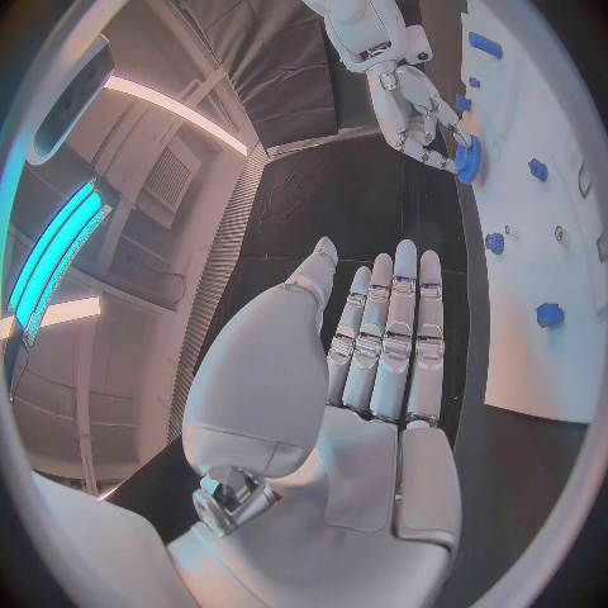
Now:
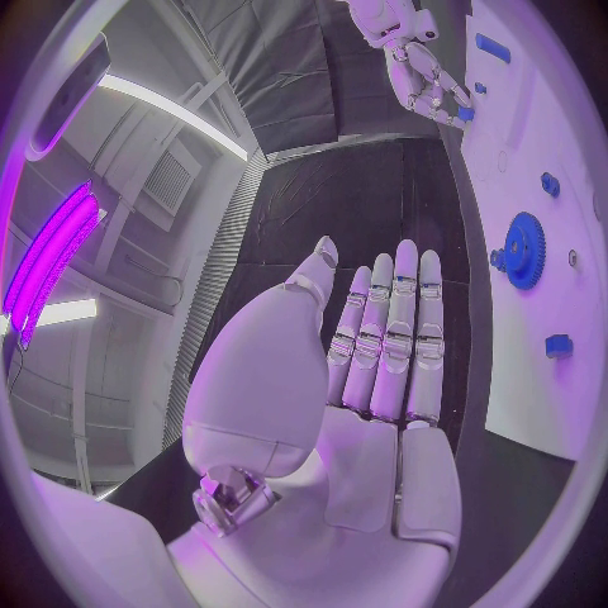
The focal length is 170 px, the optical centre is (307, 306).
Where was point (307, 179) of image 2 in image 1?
[307, 172]
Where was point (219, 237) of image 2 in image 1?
[221, 232]
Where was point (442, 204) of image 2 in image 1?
[442, 196]
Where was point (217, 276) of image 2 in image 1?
[219, 271]
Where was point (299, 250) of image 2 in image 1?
[301, 242]
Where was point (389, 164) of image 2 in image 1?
[389, 156]
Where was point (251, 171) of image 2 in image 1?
[251, 166]
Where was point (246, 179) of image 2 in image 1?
[246, 174]
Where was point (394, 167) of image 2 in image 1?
[394, 160]
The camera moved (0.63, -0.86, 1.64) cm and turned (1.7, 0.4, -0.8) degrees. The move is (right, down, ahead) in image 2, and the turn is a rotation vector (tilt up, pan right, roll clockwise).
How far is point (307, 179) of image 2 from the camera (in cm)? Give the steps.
Match in image 1: (307, 172)
Lens distortion: too large to triangulate
Estimated depth ≈ 103.9 cm
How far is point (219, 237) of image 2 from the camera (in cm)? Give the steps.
Match in image 1: (221, 232)
Lens distortion: too large to triangulate
Estimated depth ≈ 138.4 cm
